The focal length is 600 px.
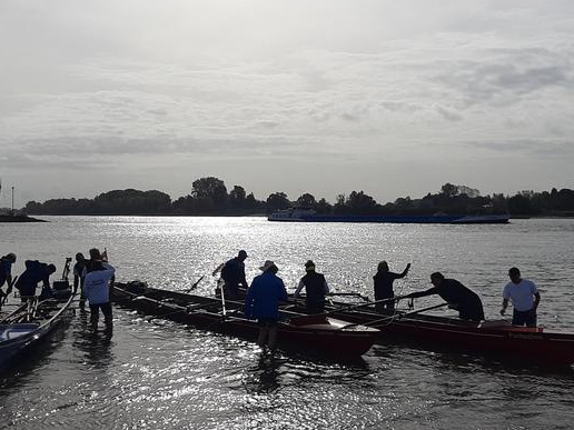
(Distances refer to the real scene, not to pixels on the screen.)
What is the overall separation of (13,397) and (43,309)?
854 cm

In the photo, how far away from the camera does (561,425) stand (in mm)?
10585

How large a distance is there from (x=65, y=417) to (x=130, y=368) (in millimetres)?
3611

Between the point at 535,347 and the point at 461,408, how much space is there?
161 inches

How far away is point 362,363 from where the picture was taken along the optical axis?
48.7 ft

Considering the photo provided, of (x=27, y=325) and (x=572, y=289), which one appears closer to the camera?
(x=27, y=325)

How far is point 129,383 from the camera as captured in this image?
42.7 feet

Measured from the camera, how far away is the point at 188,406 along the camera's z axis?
11.5 m

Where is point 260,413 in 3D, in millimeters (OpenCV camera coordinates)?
(-480, 3657, 11034)

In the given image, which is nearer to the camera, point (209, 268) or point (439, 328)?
point (439, 328)

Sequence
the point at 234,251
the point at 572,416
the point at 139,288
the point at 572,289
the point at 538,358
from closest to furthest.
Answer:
the point at 572,416, the point at 538,358, the point at 139,288, the point at 572,289, the point at 234,251

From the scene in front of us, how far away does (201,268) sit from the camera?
1838 inches

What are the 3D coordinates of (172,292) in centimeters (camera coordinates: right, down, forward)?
(-462, 316, 2435)

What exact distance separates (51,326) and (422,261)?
40.8 metres

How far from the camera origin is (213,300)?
21512 millimetres

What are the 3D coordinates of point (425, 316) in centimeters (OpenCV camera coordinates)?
(422, 309, 1837)

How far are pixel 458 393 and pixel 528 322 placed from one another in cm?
394

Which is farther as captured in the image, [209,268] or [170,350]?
[209,268]

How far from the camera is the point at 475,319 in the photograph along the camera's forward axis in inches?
645

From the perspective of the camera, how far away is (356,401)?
11.8 metres

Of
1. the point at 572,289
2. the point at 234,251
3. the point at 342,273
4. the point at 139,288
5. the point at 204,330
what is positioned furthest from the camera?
the point at 234,251

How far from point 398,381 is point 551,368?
3.90 m

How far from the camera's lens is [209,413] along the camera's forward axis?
11.0 m
